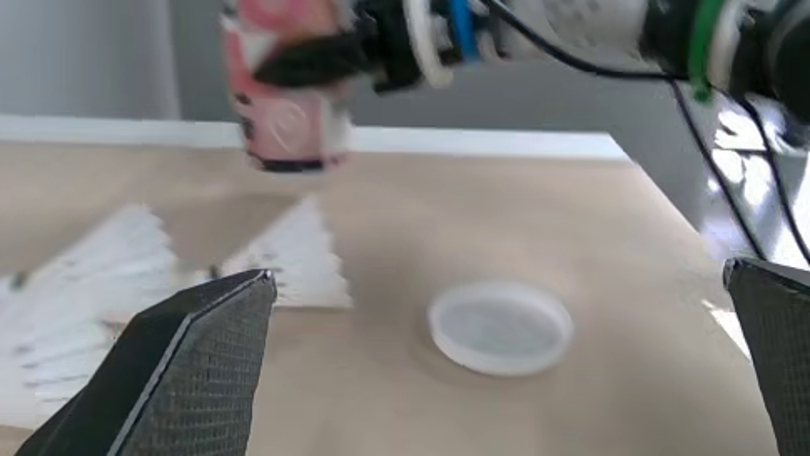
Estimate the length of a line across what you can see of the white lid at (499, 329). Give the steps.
Actual span ≈ 6.8 cm
Edges: (431, 329), (572, 329)
Span in pixels = 572 − 431 = 141 px
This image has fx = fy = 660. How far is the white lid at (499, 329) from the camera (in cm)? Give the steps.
Depth = focal length × actual span ÷ span in pixels = 660 × 6.8 ÷ 141 = 31.8 cm
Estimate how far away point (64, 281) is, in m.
0.291
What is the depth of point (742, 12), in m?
0.323
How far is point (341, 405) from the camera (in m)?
0.265
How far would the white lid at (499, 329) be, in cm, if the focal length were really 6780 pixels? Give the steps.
Depth = focal length × actual span ÷ span in pixels = 6780 × 6.8 ÷ 141 = 327.0 cm
